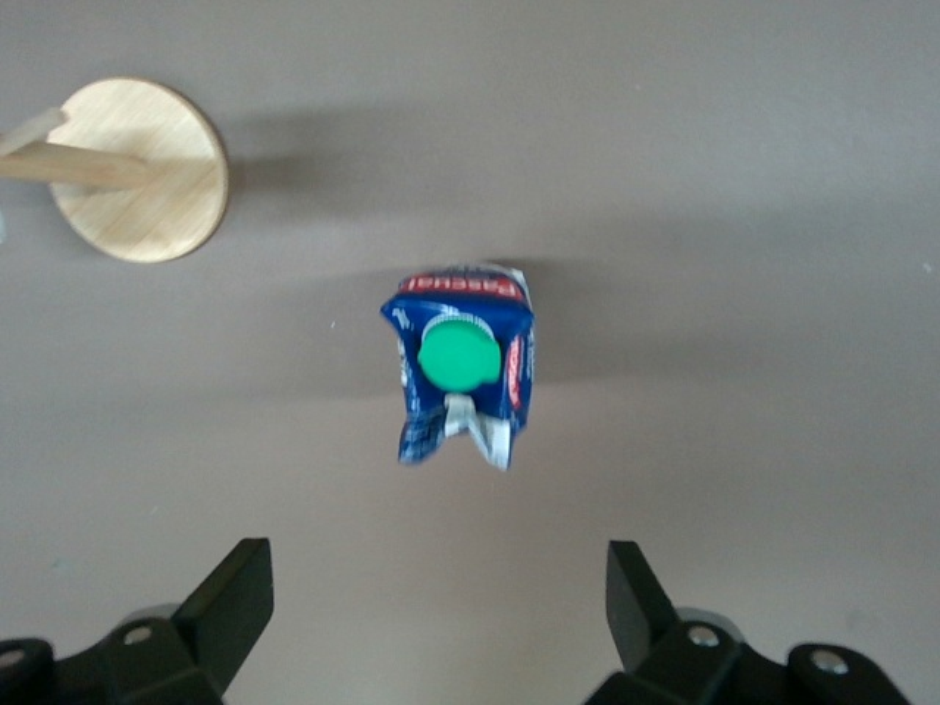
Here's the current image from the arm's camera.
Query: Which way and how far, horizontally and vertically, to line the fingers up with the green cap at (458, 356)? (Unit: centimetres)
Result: right 0.3; up 5.6
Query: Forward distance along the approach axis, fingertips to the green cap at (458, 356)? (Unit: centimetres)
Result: 8.7
